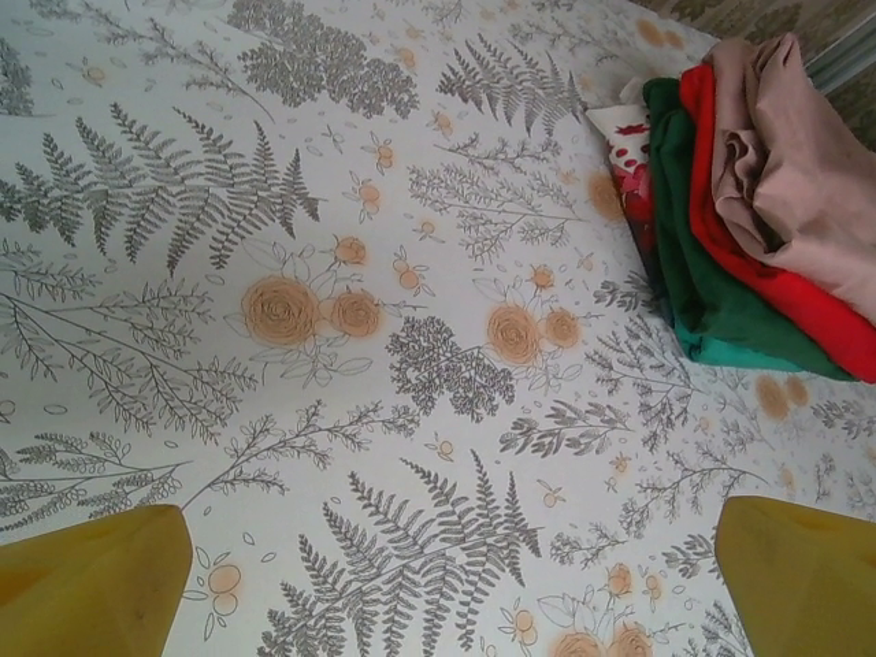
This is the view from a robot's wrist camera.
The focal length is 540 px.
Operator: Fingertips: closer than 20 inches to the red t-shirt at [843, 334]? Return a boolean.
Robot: true
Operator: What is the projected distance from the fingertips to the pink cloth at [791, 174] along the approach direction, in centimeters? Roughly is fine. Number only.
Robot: 28
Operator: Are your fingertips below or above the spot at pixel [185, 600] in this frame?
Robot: above
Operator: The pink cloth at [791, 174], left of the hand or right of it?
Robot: right
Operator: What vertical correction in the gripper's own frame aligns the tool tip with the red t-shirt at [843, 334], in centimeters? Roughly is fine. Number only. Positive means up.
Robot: -10
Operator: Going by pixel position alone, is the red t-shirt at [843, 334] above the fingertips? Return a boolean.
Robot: true
